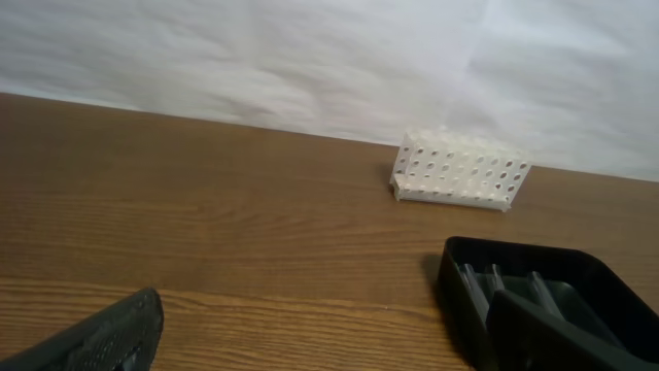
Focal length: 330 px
Input: How far is the plain white backdrop at [258, 62] from where the picture was taken in centimeters?
Output: approximately 56 centimetres
Input: How far is pixel [426, 175] from where the picture was taken in centimeters?
Output: approximately 47 centimetres
Input: How far is pixel [358, 23] from where the picture was taken in centimeters?
Output: approximately 53 centimetres
Input: How far is pixel [28, 103] from where the picture was taken in centimeters?
Output: approximately 54 centimetres
Input: How far is pixel [403, 77] from where the picture was taken in centimeters?
Output: approximately 58 centimetres
Input: How far is pixel [278, 38] from where the picture was taken in centimeters?
Output: approximately 54 centimetres
Input: Which one is closer up, pixel [375, 285] or pixel [556, 79]?
Output: pixel [375, 285]
